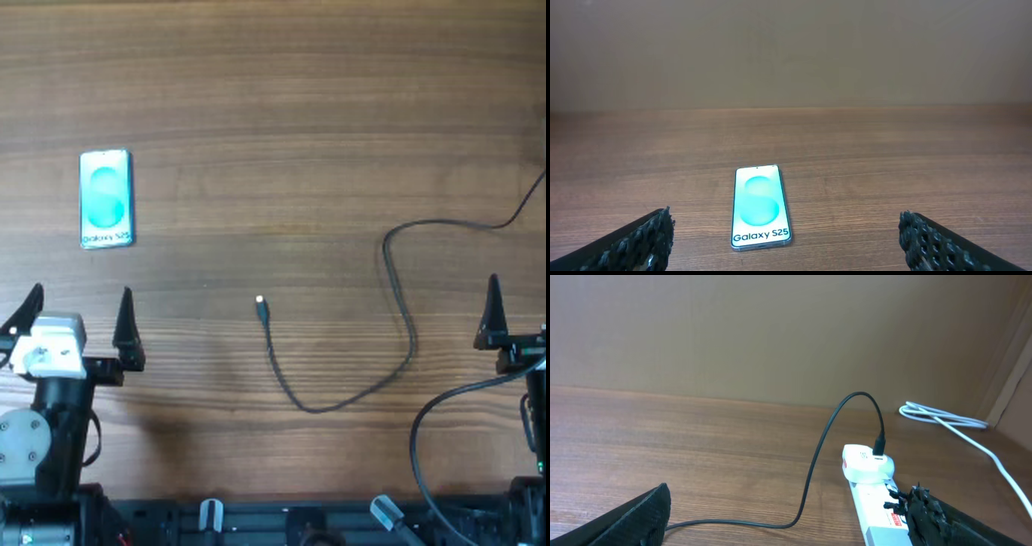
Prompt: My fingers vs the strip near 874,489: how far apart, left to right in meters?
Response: right 0.118

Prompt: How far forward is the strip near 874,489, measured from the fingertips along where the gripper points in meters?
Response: 0.189

